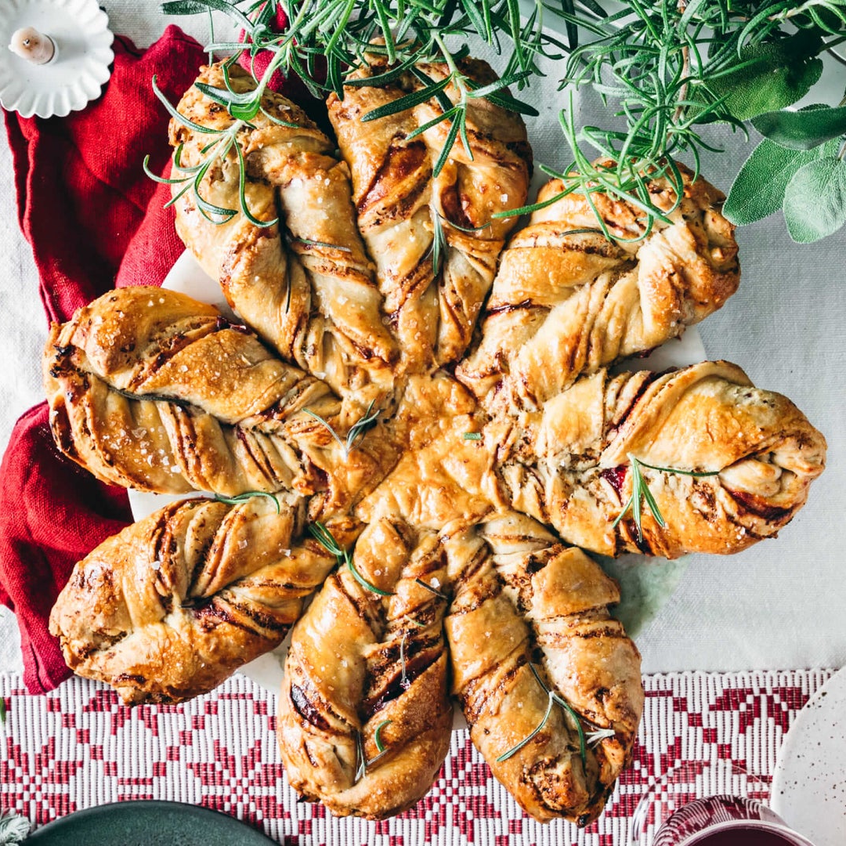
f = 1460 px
> How far off is the red linen napkin from whoever took this picture?
64.1 cm
